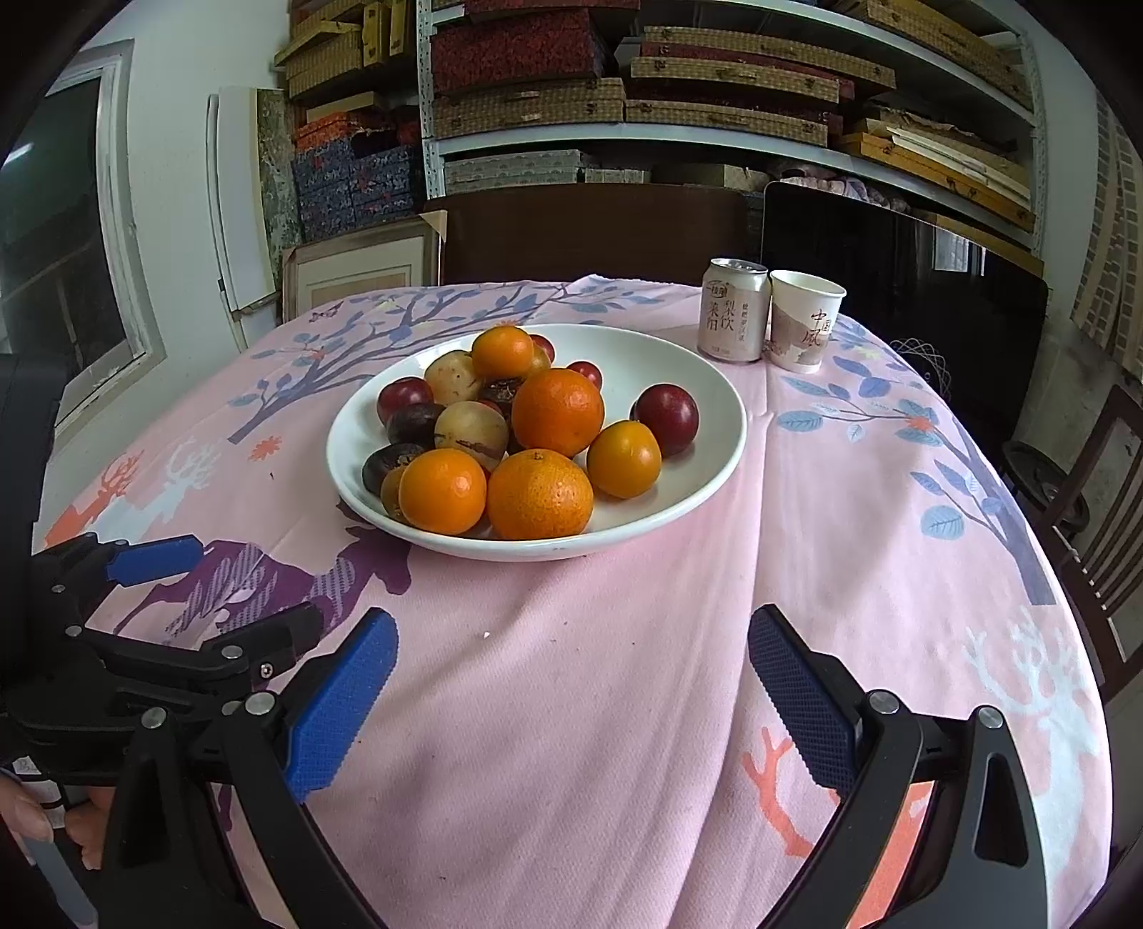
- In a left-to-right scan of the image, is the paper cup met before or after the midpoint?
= after
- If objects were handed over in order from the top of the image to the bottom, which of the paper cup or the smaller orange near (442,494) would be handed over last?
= the smaller orange
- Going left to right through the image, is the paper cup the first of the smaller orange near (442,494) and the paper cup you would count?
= no
